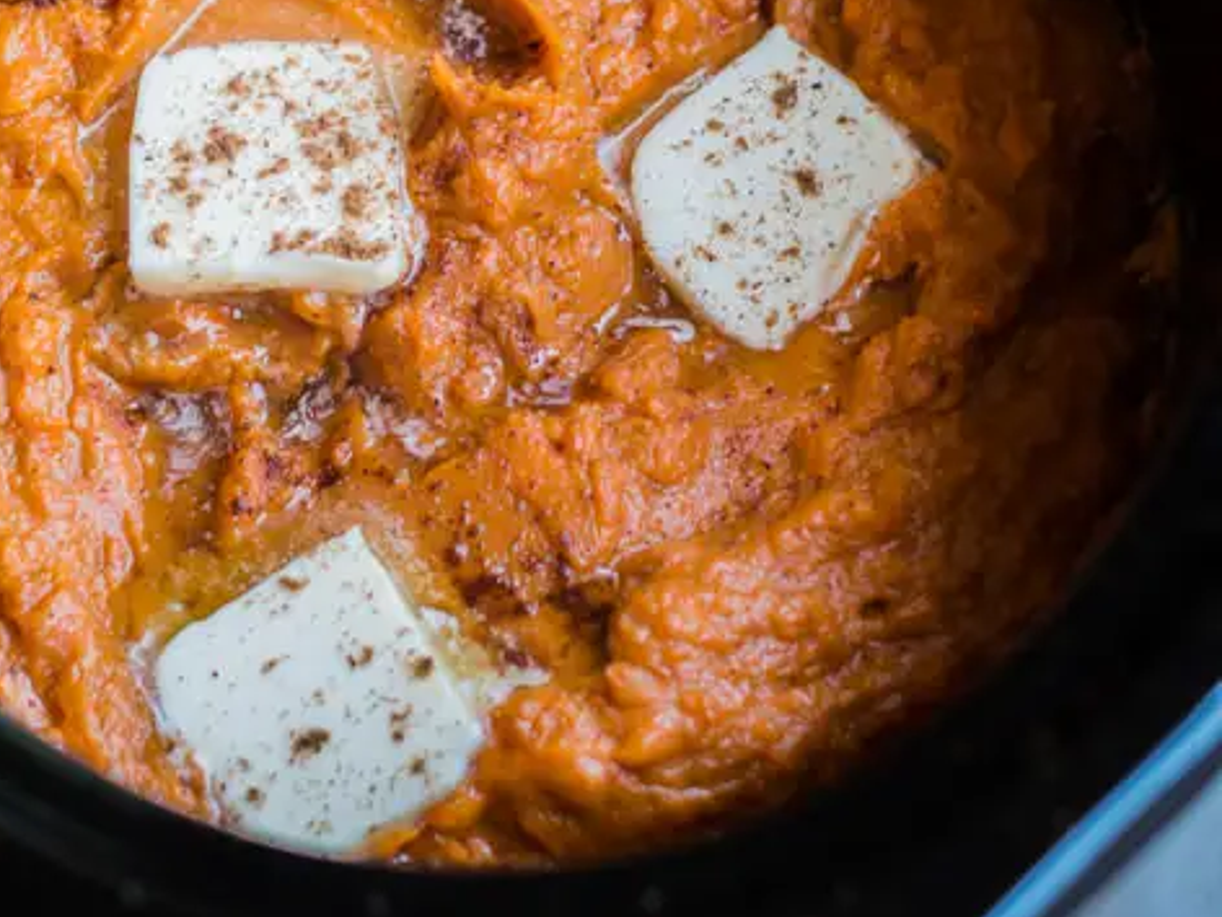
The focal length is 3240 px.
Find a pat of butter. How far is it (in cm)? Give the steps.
Position in the image: (767, 190)
Opposite edges: (705, 317), (827, 63)
Size in the image = √((827 - 705)² + (317 - 63)²) = 282 px
Actual size ≈ 3.5 cm
Distance from the camera = focal length · actual size / size in the image = 3240 · 3.5 / 282 = 40.2 cm
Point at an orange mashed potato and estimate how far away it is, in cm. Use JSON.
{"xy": [529, 281], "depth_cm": 40.5}
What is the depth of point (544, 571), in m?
0.39
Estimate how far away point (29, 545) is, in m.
0.39
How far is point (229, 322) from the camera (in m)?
0.41
